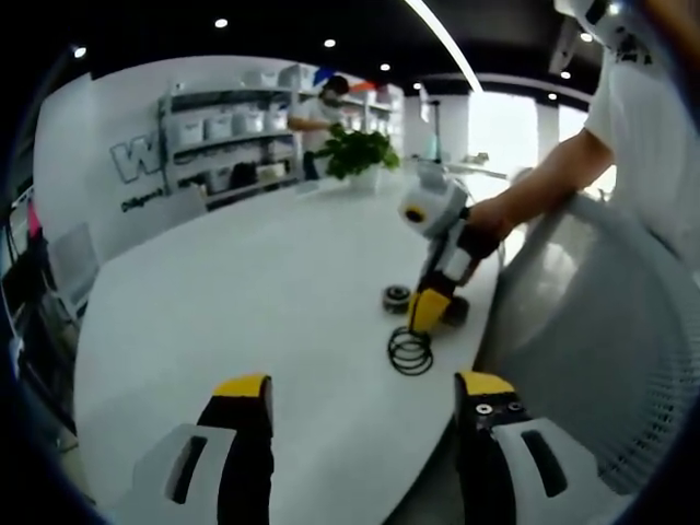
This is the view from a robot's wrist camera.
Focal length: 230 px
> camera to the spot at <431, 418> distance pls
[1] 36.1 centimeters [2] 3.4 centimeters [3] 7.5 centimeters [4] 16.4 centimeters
[4]
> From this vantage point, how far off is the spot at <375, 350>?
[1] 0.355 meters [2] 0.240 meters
[2]
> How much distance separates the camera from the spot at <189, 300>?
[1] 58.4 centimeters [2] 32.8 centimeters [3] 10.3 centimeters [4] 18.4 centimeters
[2]
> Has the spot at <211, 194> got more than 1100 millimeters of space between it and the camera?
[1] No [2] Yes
[2]
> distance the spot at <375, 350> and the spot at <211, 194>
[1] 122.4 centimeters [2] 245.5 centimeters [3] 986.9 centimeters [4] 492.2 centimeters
[2]
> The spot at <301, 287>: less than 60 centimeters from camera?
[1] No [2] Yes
[2]
